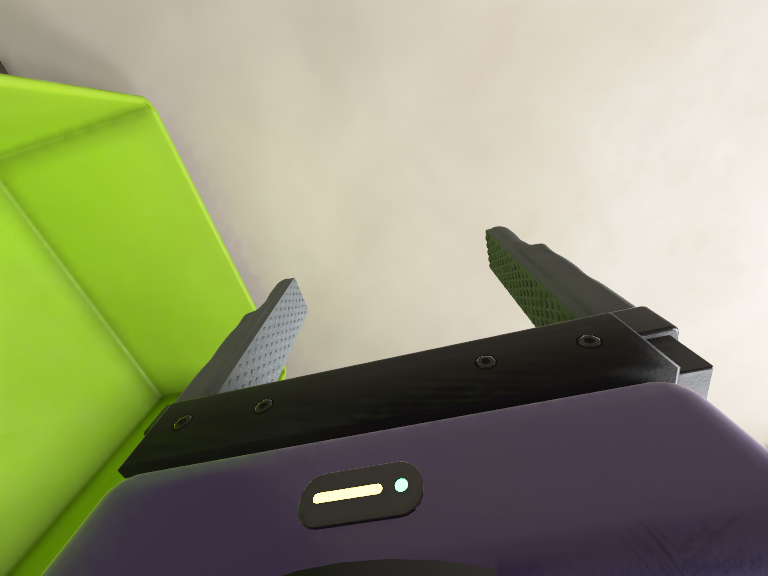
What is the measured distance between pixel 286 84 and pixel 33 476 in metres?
0.79

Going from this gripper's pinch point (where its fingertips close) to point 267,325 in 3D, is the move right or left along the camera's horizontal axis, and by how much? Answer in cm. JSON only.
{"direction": "left", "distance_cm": 5.7}

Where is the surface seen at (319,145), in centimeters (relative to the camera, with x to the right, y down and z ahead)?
(-12.4, -27.4, 61.3)

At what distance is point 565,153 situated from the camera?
0.61 meters

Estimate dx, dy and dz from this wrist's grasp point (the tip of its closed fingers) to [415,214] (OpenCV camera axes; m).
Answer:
(0.061, -0.145, 0.482)

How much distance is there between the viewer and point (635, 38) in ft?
1.76

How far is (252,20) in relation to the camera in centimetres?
53.2

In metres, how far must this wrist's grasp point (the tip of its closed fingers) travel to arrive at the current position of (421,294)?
0.57

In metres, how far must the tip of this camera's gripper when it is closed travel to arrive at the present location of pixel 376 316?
0.60

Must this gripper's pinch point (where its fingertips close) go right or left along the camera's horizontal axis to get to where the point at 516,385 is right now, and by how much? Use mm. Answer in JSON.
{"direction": "right", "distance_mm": 20}

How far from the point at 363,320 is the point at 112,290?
0.54 m

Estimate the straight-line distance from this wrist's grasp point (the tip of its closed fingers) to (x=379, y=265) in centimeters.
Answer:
53.5

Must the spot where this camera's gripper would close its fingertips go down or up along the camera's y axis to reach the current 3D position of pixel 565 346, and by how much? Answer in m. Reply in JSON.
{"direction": "down", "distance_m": 0.021}

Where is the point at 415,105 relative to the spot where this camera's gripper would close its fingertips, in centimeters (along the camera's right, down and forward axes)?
(5.3, -32.4, 39.7)

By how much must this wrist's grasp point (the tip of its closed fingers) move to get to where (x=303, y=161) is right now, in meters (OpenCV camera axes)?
(-0.162, -0.239, 0.440)

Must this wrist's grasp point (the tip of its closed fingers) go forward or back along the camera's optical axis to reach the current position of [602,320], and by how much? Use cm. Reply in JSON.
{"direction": "back", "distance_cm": 11.7}

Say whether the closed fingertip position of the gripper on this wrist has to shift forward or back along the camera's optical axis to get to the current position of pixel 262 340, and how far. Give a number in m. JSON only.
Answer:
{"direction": "back", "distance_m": 0.049}

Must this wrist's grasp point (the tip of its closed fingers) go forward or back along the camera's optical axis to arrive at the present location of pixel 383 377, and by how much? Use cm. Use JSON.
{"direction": "back", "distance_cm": 11.5}

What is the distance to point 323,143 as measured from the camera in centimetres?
61.1

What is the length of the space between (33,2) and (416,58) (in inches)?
25.09
